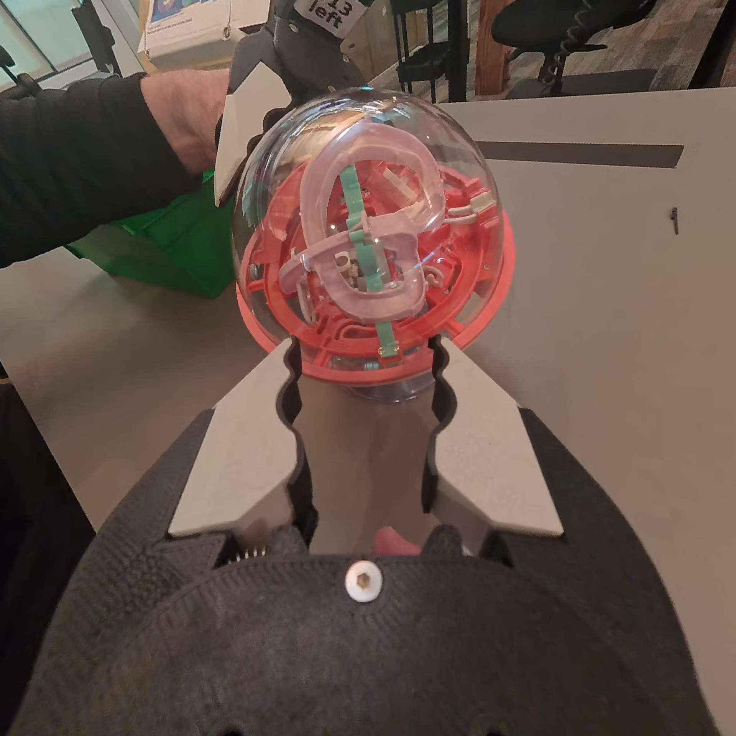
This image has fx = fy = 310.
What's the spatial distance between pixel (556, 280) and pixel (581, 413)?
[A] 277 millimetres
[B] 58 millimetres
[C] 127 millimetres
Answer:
C
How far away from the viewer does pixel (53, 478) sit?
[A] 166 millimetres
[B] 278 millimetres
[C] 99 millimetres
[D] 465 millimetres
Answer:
B
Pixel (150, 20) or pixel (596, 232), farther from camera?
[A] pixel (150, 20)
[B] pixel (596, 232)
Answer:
A
